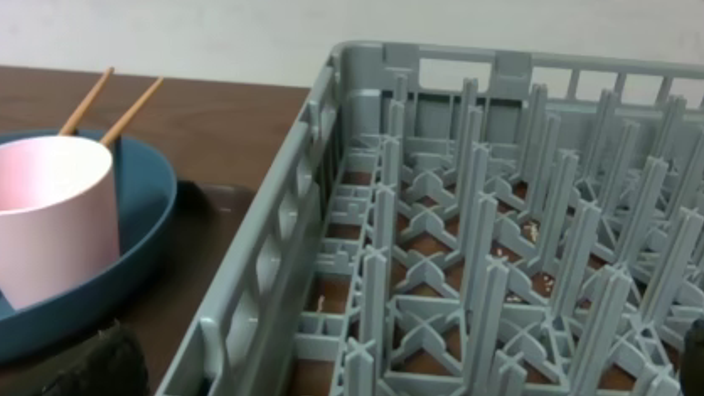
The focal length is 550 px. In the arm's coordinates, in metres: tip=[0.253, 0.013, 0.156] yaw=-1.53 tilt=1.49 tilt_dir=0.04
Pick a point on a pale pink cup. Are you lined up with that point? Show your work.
Pale pink cup: pixel (26, 192)
Going straight down, the gripper lands: below the image
Offset right in the image ≈ -0.208 m
Offset up in the image ≈ 0.190 m
Image right, in the arm's axes = (cos(yaw), sin(yaw)) = (cos(-1.53), sin(-1.53)) = (0.041, -0.999)
Image up, in the arm's axes = (-sin(yaw), cos(yaw)) = (0.999, 0.041)
Move = offset right × image right + offset up × image up = -0.208 × (0.041, -0.999) + 0.190 × (0.999, 0.041) = (0.181, 0.216) m
Target = tip + move = (0.253, 0.013) + (0.181, 0.216) = (0.434, 0.229) m
Distance to move = √(0.181² + 0.216²) = 0.282 m
Lined up (within 0.02 m)? 0.282 ≥ 0.02, so no
